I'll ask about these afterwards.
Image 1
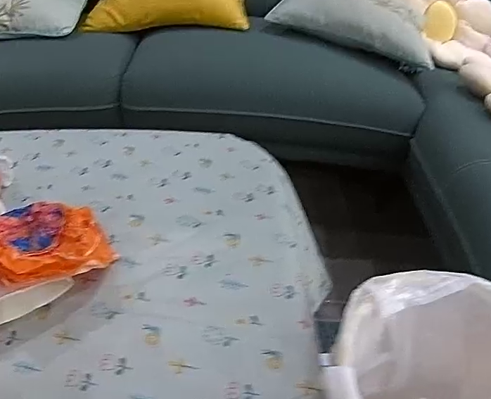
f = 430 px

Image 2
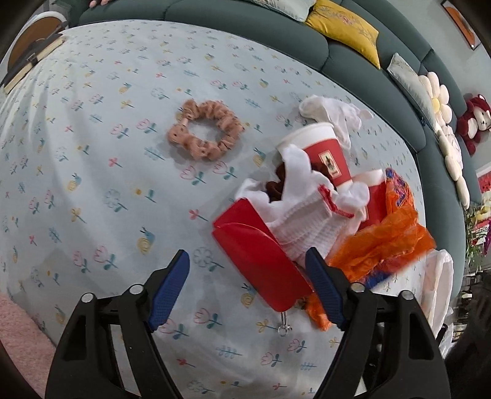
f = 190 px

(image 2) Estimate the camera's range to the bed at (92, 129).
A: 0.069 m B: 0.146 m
B

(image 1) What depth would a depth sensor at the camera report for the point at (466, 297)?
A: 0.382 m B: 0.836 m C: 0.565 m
A

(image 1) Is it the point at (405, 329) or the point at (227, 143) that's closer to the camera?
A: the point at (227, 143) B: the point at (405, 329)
B

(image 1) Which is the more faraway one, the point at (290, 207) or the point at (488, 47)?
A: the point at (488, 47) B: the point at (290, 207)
A

